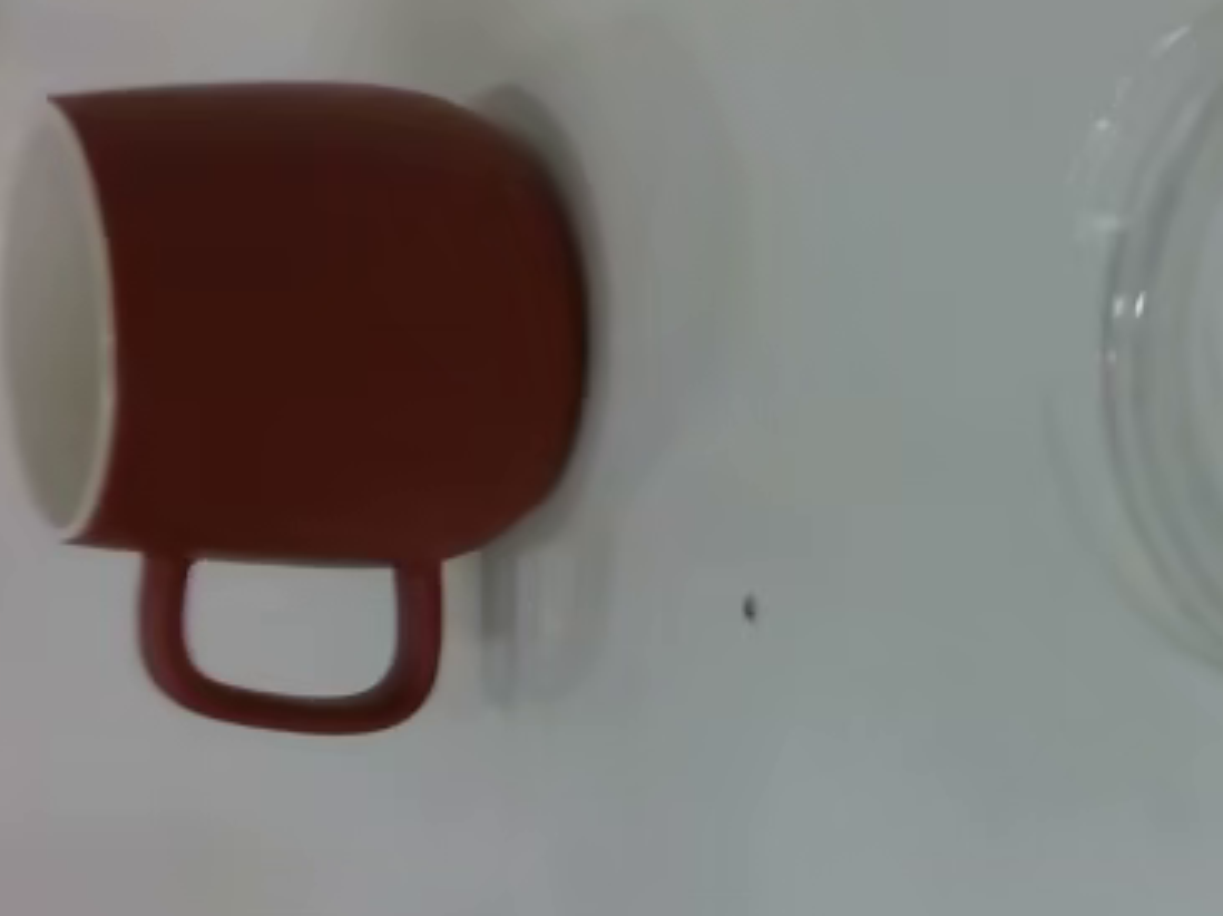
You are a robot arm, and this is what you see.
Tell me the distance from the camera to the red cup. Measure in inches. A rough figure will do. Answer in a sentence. Relative to the camera, the red cup sits at a depth of 14 inches.
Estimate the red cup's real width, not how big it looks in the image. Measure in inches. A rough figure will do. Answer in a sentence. To fit around the red cup, the fingers should spread 4 inches.
